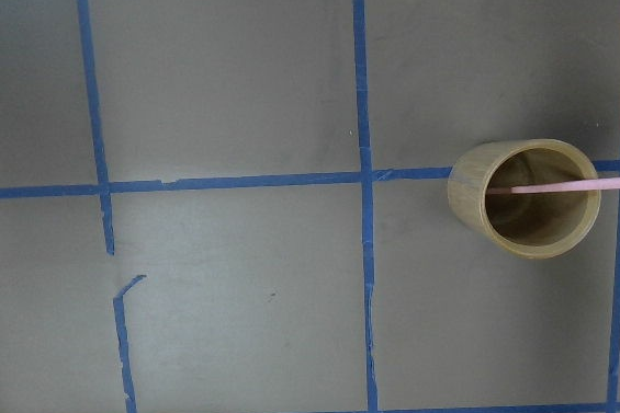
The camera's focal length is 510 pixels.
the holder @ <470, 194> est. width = 8cm.
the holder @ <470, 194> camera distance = 38cm.
